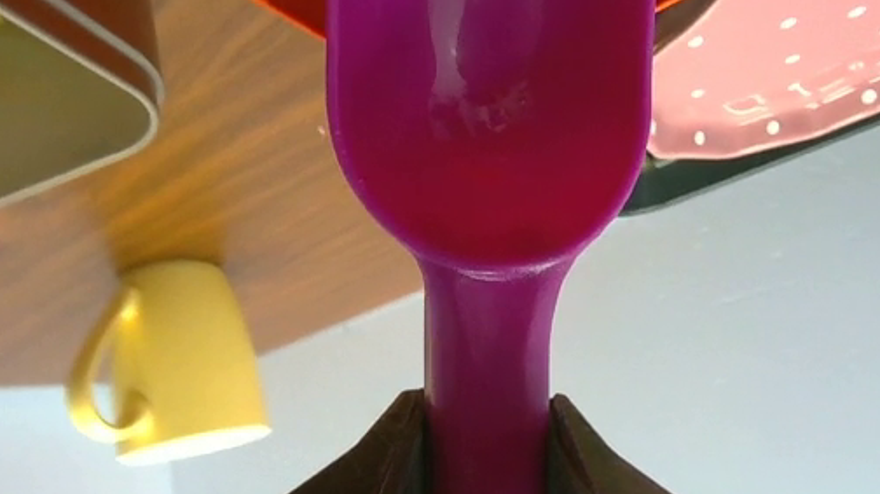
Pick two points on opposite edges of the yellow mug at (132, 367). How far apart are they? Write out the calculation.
Real size ≈ 9.4 cm
Opposite edges: (68, 380), (250, 344)
Size in pixels = √((250 - 68)² + (380 - 344)²) = 186 px
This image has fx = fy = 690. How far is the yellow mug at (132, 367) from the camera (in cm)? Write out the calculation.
Depth = focal length · real size / size in pixels = 690 · 9.4 / 186 = 34.9 cm
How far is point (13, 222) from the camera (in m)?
0.30
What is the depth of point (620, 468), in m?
0.09
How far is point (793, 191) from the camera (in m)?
0.45
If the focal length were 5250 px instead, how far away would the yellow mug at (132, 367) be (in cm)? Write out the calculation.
Depth = focal length · real size / size in pixels = 5250 · 9.4 / 186 = 265.3 cm
